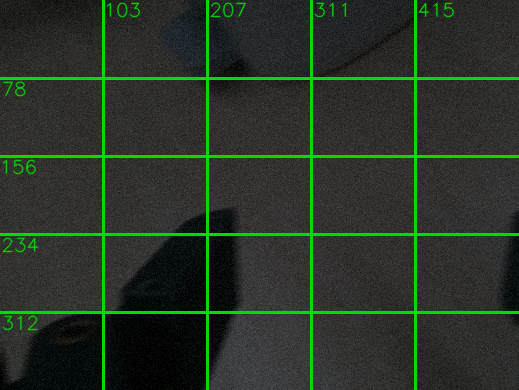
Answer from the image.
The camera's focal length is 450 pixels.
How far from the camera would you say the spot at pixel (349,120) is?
26.1 cm.
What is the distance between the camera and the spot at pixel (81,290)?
26.8 cm.
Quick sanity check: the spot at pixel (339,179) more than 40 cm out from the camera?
No.
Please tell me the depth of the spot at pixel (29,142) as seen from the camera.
36.4 cm.
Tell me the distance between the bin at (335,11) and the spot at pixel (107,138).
18.1 cm.
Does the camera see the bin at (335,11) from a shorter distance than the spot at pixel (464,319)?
No.
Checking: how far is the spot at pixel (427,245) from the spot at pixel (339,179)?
6.2 cm.
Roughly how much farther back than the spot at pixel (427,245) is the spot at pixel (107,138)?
13.0 cm.
